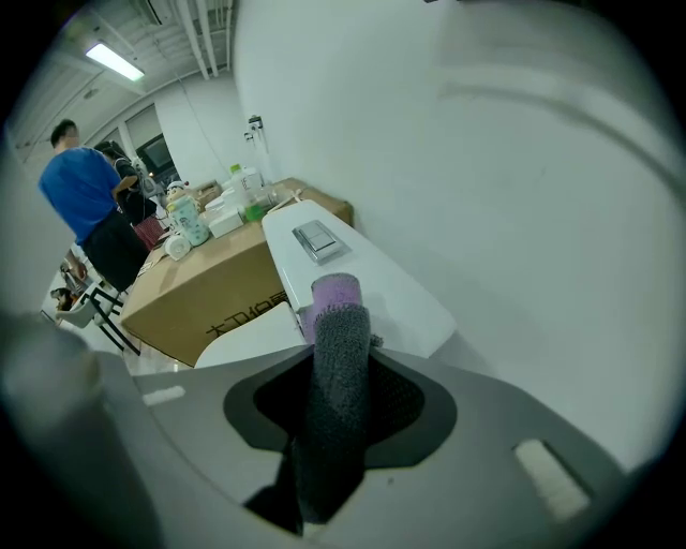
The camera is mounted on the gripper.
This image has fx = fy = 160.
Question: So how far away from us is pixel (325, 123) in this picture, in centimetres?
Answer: approximately 36.8 cm

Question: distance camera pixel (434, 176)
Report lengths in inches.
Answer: approximately 8.4 in

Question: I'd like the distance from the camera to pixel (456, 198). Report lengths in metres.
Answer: approximately 0.202 m

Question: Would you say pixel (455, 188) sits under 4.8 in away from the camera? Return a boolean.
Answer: false

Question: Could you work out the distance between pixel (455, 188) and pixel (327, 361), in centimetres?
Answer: approximately 26.6 cm

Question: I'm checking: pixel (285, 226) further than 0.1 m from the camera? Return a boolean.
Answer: true

